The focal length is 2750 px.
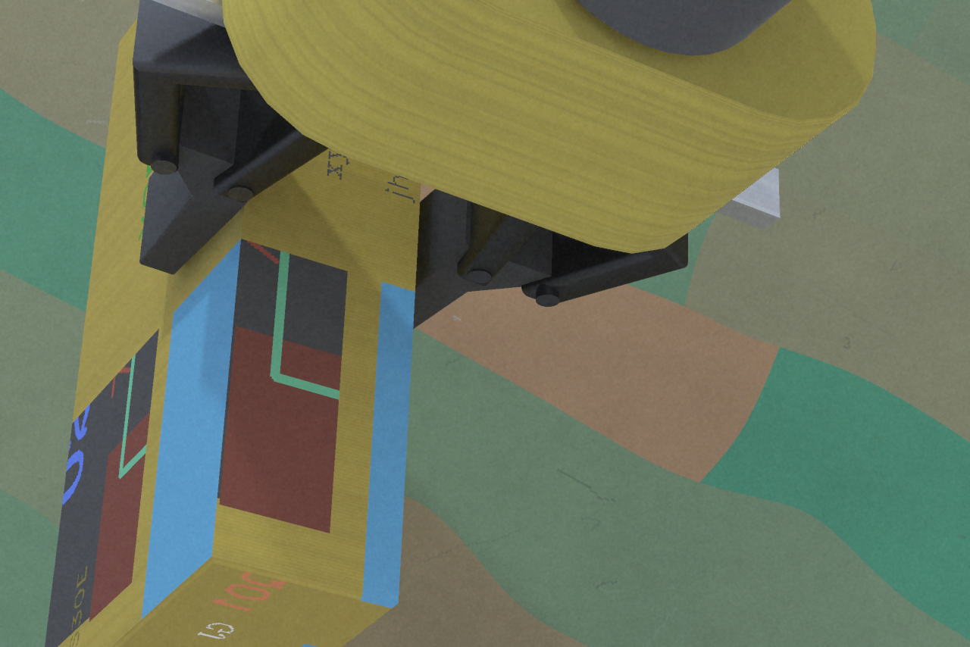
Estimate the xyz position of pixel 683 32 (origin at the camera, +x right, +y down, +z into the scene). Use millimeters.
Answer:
(30, -45, 420)

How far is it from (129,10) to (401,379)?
21.3cm

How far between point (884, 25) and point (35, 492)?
0.772 feet

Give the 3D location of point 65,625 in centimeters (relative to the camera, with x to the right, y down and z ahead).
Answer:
(-8.0, 5.7, 52.2)

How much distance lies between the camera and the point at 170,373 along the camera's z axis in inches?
19.95

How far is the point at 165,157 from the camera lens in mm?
476

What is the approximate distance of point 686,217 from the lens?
1.526 feet

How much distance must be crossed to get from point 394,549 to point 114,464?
7.1 cm

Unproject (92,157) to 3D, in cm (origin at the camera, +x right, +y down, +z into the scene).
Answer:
(-9.5, -4.0, 66.7)

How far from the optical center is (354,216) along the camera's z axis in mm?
506

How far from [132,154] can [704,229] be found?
0.519ft

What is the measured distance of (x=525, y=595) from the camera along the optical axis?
25.35 inches

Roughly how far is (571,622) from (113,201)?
15.4cm

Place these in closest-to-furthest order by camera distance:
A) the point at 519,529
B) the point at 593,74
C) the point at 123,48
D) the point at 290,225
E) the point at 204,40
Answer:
1. the point at 593,74
2. the point at 204,40
3. the point at 290,225
4. the point at 123,48
5. the point at 519,529

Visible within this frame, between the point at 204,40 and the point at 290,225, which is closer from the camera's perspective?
the point at 204,40

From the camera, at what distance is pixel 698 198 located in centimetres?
45.8

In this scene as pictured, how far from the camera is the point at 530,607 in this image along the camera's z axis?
64.3 cm

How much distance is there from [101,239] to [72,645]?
0.097m

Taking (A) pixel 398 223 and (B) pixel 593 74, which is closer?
(B) pixel 593 74

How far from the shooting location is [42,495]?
64.9 centimetres

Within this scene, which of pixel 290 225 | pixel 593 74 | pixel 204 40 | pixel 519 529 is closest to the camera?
pixel 593 74

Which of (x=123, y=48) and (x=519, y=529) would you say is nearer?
(x=123, y=48)

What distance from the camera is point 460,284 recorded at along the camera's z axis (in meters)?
0.515
